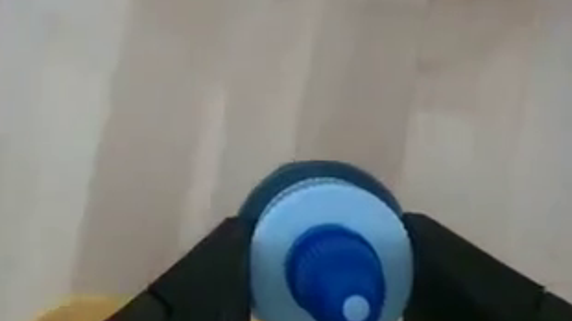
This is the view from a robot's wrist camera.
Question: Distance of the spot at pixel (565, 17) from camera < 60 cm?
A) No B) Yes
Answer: B)

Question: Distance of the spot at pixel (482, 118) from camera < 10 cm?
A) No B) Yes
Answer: A)

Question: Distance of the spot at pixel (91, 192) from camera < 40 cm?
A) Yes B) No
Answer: A)

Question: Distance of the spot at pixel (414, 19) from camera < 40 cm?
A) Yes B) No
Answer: A)

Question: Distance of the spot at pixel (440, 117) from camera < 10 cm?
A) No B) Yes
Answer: A)

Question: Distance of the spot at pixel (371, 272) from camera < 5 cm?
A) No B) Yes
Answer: A)

